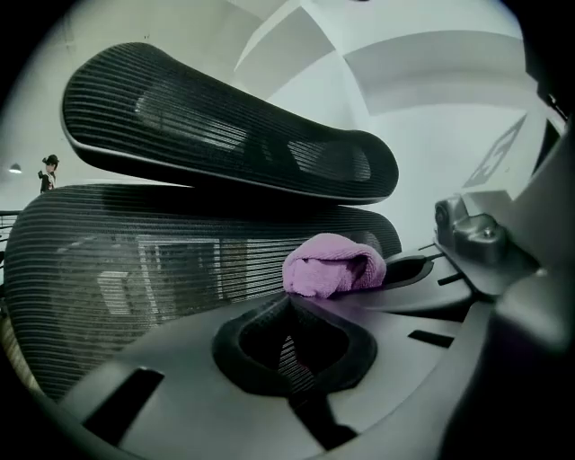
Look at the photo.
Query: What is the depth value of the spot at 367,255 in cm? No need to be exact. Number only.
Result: 11
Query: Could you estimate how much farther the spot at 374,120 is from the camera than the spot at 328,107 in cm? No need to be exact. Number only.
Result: 6
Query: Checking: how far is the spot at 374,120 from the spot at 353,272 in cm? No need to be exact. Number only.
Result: 52
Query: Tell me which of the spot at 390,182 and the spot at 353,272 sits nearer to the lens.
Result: spot at 353,272
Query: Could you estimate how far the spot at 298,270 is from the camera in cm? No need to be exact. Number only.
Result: 11
